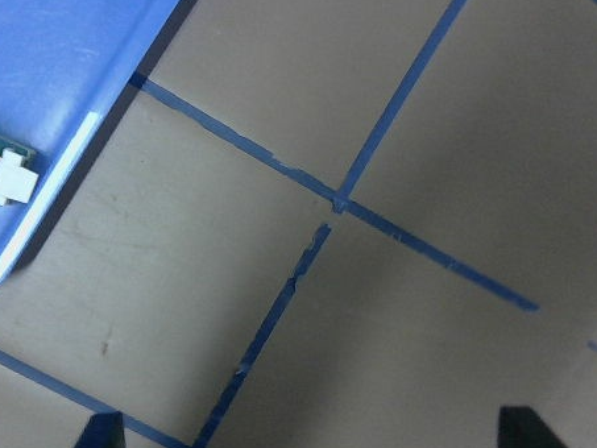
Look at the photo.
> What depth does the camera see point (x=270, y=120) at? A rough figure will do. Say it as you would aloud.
Four hundred sixty-eight millimetres
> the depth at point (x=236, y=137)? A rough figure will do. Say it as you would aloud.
Four hundred sixty-seven millimetres
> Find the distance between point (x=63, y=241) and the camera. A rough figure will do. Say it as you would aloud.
Four hundred sixty-four millimetres
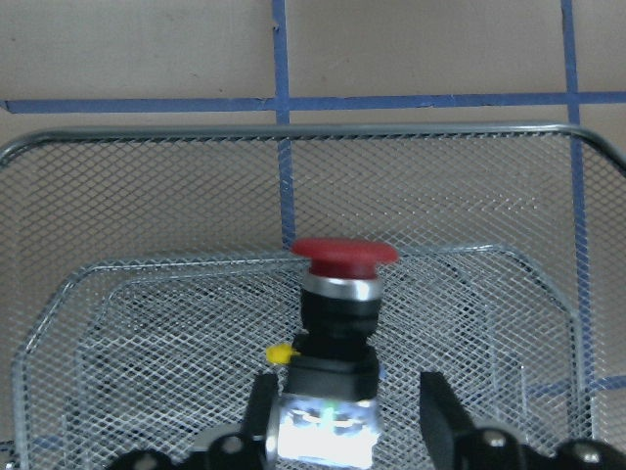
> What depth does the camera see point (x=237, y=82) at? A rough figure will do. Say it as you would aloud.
Three hundred thirty-nine millimetres
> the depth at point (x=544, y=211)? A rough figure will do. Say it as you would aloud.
Three hundred sixty-four millimetres
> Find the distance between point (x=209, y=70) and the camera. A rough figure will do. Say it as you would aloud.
Three hundred thirty-seven millimetres
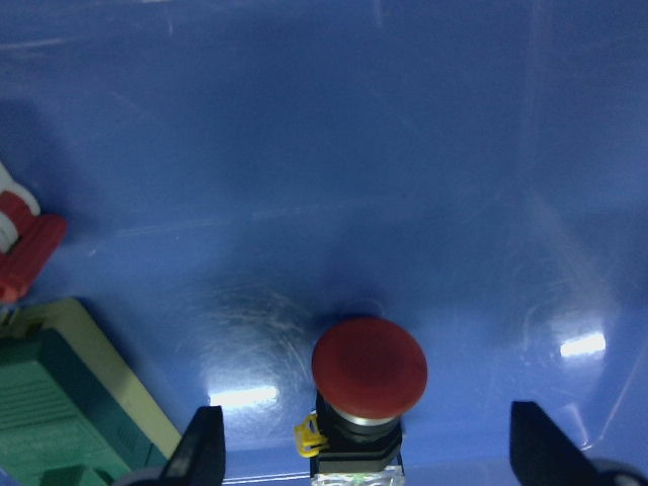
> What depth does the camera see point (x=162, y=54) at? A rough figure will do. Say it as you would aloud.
One hundred twelve millimetres
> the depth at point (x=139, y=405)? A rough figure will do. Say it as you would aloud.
One hundred seventy-seven millimetres
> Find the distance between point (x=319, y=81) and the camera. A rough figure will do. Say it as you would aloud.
One hundred seventeen millimetres
